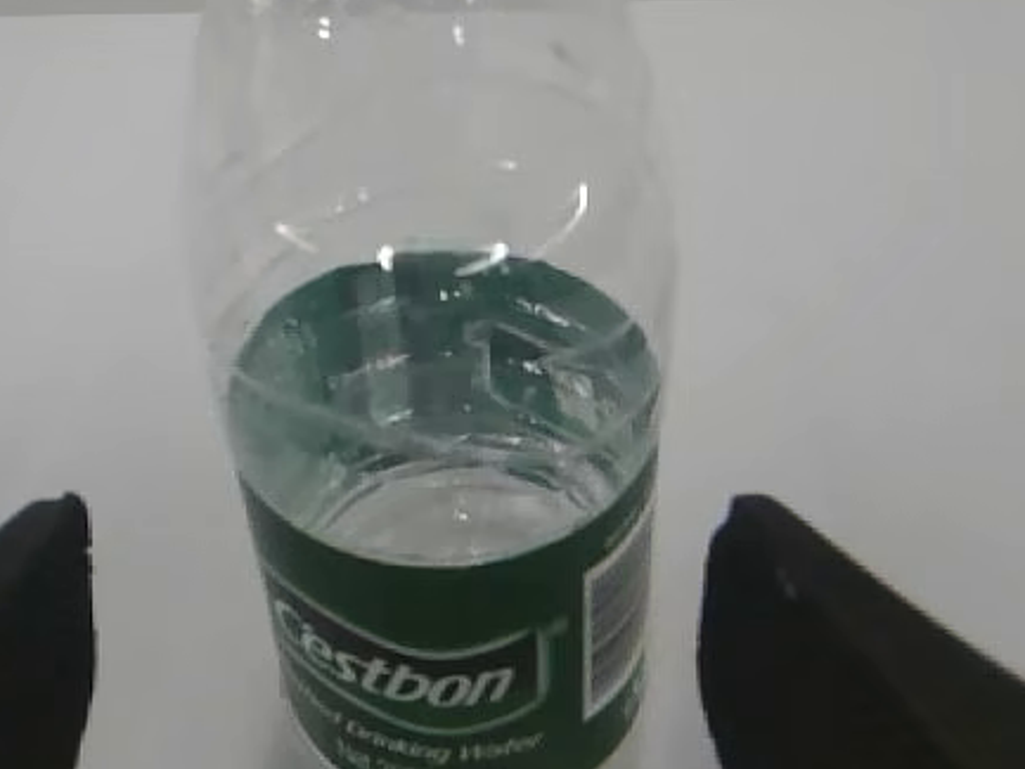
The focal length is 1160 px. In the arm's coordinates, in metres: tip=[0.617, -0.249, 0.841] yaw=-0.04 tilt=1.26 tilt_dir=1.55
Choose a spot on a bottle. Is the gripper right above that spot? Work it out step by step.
Bottle: at (429, 242)
Going straight down, the gripper lands at: (395, 591)
Gap right in the image ≈ 0.008 m
Gap up in the image ≈ 0.166 m
Image right, in the arm's axes = (cos(yaw), sin(yaw)) = (cos(-0.04), sin(-0.04)) = (0.999, -0.040)
Image up, in the arm's axes = (-sin(yaw), cos(yaw)) = (0.040, 0.999)
Move = gap right × image right + gap up × image up = 0.008 × (0.999, -0.040) + 0.166 × (0.040, 0.999) = (0.015, 0.166) m
Goal = tip + move = (0.617, -0.249) + (0.015, 0.166) = (0.632, -0.083) m
Length of the move = √(0.015² + 0.166²) = 0.167 m
Lined up (within 0.02 m)? 0.167 ≥ 0.02, so no
